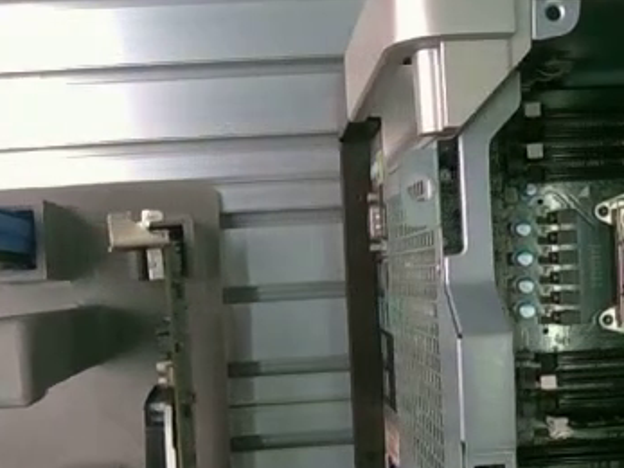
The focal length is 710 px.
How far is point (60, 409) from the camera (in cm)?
37.1
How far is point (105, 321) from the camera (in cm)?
37.0
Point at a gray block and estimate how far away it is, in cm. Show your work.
Pixel: (2, 362)
Edges: (23, 316), (33, 402)
Span in the image = sqrt((33 - 23)^2 + (402 - 316)^2) = 87 px
Actual span: about 2.9 cm
Distance from the camera = focal length * actual span / span in the image = 710 * 2.9 / 87 = 23.7 cm
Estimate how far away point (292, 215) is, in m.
0.378
